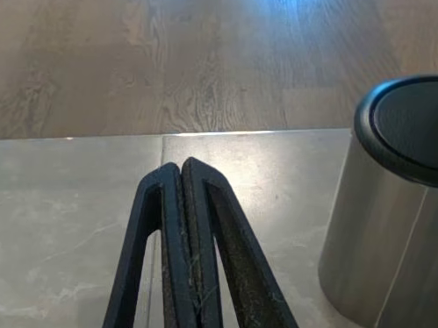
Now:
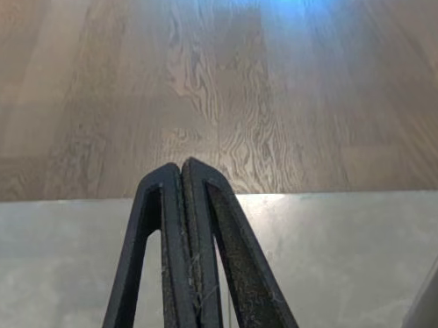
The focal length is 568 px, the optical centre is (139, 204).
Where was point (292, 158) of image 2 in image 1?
[234, 99]
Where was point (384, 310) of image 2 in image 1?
[306, 236]
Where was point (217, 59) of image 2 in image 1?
[172, 11]
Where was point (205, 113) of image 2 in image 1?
[154, 60]
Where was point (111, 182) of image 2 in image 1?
[55, 123]
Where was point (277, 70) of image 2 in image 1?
[229, 21]
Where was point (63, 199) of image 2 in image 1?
[7, 138]
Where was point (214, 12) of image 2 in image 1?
out of view
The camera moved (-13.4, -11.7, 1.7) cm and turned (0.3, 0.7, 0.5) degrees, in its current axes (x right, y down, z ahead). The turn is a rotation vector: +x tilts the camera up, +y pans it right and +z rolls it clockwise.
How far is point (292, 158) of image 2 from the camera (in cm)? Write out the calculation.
Same point in image 1: (234, 99)
Lens distortion: small
Without the rotation = (234, 99) rotated by (-0.3, -0.7, -0.5) degrees = (226, 101)
Parallax in x = 226 - 292 = -66 px
Pixels from centre = 226 - 139 = 87 px
Depth = (focal length * move right - pixels from centre * move ahead) / parallax = (568 * (-13.4) - 87 * 1.7) / (-66) = (-7611.2 - 147.9) / (-66) = -7759.1 / (-66) = 117.6 cm
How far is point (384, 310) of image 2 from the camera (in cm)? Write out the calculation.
Same point in image 1: (306, 236)
Lens distortion: small
Without the rotation = (306, 236) rotated by (-0.3, -0.7, -0.5) degrees = (299, 237)
Parallax in x = 299 - 384 = -85 px
Pixels from centre = 299 - 139 = 160 px
Depth = (focal length * move right - pixels from centre * move ahead) / parallax = (568 * (-13.4) - 160 * 1.7) / (-85) = (-7611.2 - 272) / (-85) = -7883.2 / (-85) = 92.7 cm
